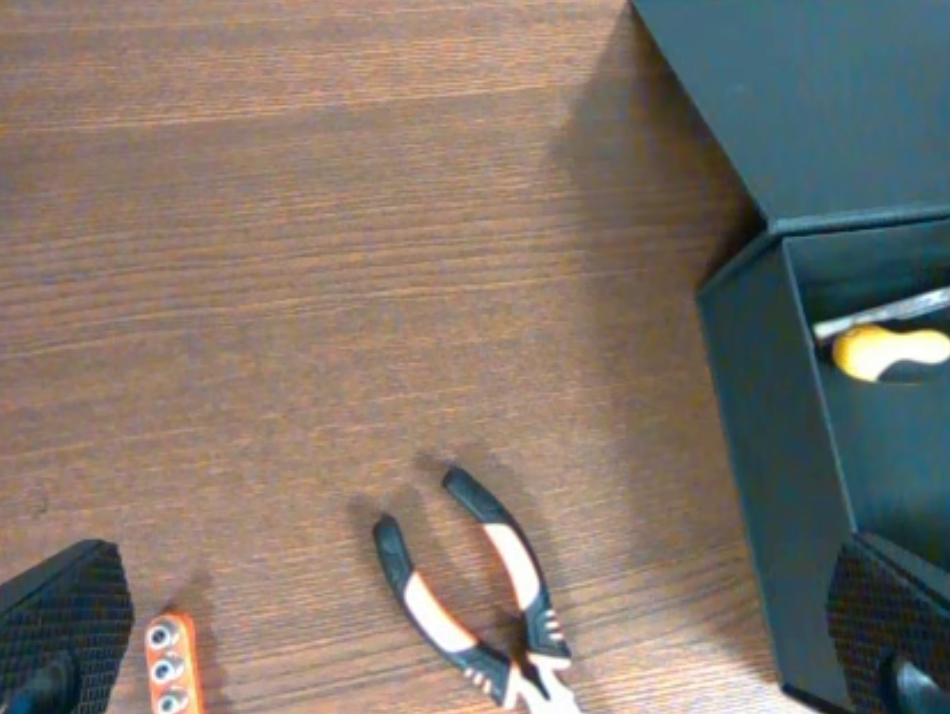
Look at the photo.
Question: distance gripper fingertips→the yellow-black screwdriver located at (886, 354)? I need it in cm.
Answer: About 29.7 cm

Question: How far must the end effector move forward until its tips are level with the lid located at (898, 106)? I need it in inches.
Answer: About 10.9 in

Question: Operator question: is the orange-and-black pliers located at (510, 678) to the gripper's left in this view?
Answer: Nope

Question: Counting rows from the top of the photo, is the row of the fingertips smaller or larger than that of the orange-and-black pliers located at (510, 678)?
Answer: Smaller

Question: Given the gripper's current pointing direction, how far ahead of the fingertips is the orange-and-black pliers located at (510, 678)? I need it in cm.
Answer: About 13.2 cm

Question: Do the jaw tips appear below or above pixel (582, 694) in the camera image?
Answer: Above

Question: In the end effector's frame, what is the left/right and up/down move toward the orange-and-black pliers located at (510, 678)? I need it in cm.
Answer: Right 1.1 cm, down 18.9 cm

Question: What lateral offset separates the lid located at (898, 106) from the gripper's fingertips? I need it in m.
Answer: Right 0.191 m

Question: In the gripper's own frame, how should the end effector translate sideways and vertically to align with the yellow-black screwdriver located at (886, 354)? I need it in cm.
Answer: Right 18.0 cm, down 9.0 cm

